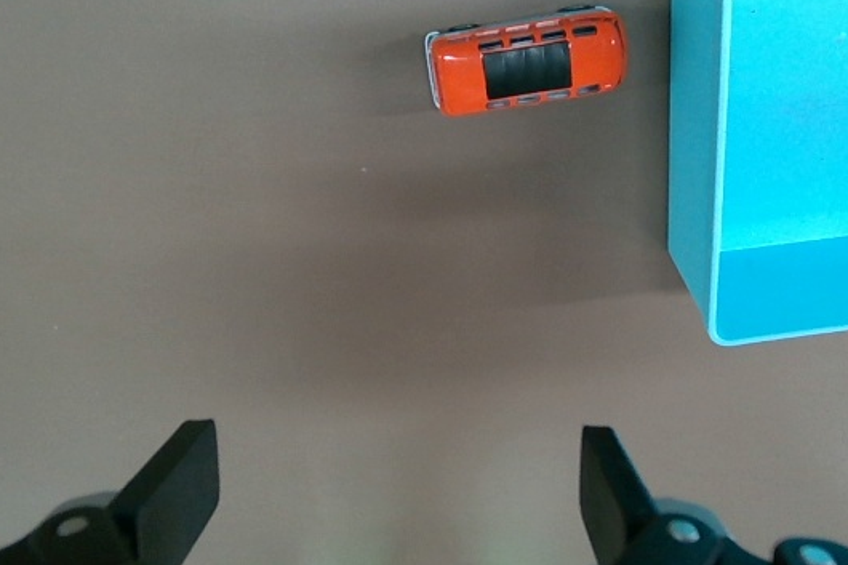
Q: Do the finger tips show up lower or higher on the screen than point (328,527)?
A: higher
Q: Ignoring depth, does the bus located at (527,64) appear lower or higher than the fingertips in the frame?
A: higher
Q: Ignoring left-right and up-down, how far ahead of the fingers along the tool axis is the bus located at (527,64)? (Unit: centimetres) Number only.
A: 20.7
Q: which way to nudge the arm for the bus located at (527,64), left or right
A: right
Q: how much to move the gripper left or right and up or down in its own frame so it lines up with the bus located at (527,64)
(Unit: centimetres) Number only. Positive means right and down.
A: (6.0, -12.3)
